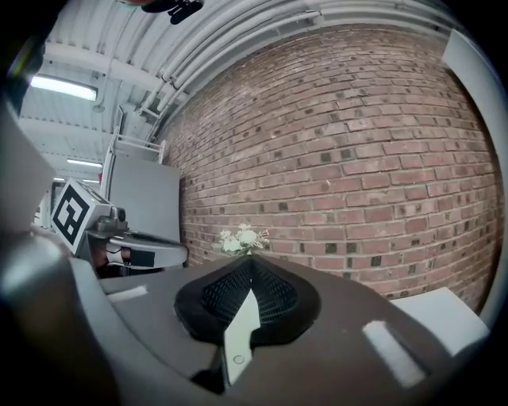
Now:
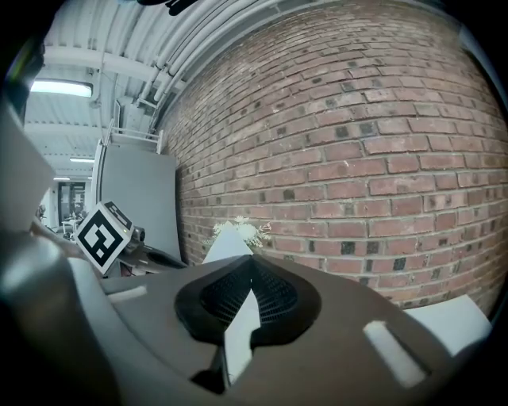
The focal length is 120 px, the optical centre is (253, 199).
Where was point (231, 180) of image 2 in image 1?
[234, 193]
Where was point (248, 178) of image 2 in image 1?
[250, 192]
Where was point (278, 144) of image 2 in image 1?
[274, 165]
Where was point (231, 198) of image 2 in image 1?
[234, 208]
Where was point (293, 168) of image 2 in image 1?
[286, 185]
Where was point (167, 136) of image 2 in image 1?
[169, 147]
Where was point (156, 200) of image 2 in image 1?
[161, 208]
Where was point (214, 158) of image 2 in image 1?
[218, 173]
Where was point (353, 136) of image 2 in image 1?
[335, 161]
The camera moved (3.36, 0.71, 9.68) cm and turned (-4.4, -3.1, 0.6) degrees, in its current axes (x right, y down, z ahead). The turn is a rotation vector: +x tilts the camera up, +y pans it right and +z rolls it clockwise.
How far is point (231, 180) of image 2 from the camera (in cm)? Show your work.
In image 1: (234, 193)
Lens distortion: small
Without the rotation = (234, 193) rotated by (4.4, 3.1, -0.6) degrees = (240, 184)
Shift in x = 240 − 231 = 9 px, too small to triangulate
Depth ≈ 54.6 cm
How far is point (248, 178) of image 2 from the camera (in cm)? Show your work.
In image 1: (250, 192)
Lens distortion: small
Without the rotation = (250, 192) rotated by (4.4, 3.1, -0.6) degrees = (256, 183)
Shift in x = 256 − 248 = 8 px, too small to triangulate
Depth ≈ 48.8 cm
